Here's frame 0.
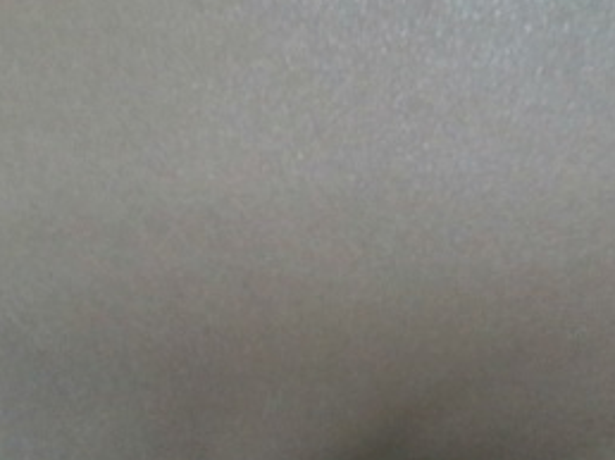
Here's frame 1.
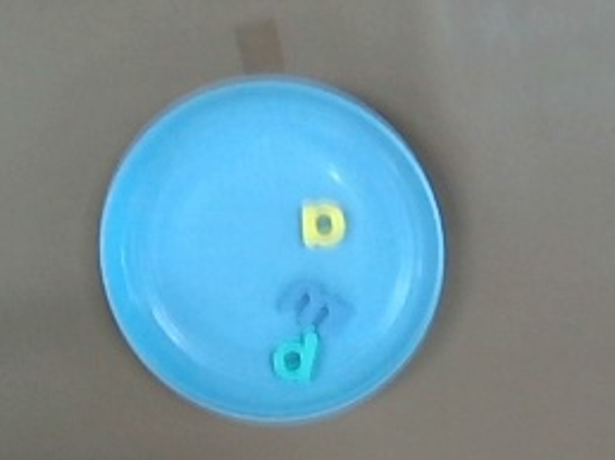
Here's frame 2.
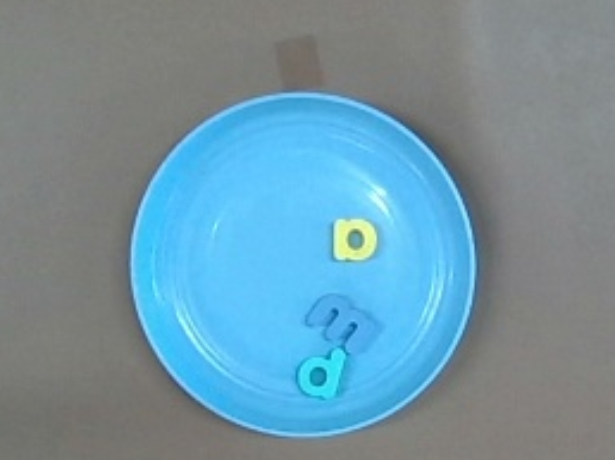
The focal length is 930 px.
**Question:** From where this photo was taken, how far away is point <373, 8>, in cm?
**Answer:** 55.0

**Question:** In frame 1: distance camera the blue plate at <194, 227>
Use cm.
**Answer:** 55.4

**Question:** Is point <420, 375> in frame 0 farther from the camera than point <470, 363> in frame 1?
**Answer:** no

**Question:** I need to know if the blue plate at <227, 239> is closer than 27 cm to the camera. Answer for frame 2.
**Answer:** no

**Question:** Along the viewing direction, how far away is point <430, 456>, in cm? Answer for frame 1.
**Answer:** 57.0

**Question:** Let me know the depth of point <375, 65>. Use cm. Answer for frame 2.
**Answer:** 55.0

